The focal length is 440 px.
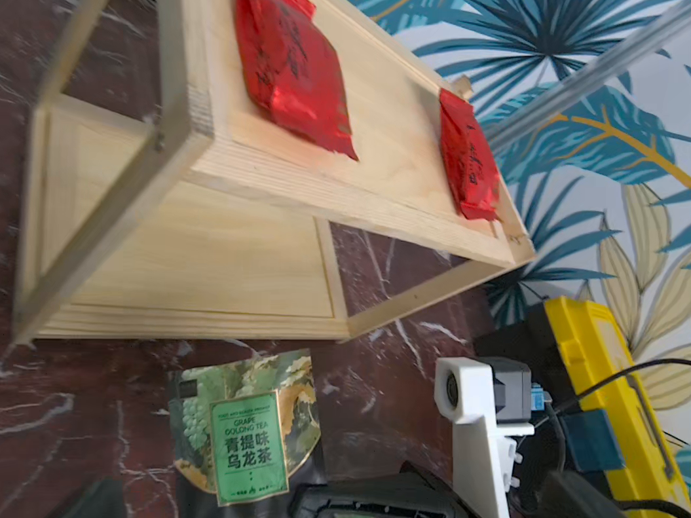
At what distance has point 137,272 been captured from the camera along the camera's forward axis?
1.092ft

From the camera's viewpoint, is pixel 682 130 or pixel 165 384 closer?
pixel 165 384

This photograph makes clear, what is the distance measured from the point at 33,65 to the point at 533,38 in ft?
2.301

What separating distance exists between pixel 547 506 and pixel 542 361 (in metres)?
0.605

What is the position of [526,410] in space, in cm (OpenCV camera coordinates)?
(10.2, 7.9, 25.5)

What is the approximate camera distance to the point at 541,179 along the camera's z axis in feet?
2.830

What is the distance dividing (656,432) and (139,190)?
0.761 metres

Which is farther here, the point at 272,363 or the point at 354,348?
the point at 354,348

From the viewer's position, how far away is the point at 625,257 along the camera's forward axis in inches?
29.65

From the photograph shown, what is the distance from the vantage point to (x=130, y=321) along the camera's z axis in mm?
314

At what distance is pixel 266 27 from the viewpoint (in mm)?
204

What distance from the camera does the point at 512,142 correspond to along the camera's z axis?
2.974 feet

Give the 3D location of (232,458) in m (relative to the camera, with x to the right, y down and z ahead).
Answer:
(-0.058, 0.095, 0.226)

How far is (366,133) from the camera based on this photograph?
10.81 inches

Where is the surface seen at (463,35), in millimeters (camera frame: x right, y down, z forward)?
(182, -326, 679)

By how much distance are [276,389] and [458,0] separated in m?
0.593

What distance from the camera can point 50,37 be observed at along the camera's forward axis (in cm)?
37.2

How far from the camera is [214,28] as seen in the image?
19.8 centimetres

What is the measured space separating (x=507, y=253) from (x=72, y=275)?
0.307 metres

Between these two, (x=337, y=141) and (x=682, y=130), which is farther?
(x=682, y=130)

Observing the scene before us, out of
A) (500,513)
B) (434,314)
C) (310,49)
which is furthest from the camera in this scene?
(434,314)

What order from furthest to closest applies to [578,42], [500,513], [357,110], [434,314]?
1. [578,42]
2. [434,314]
3. [357,110]
4. [500,513]

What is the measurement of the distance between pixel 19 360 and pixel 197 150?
22.4 centimetres
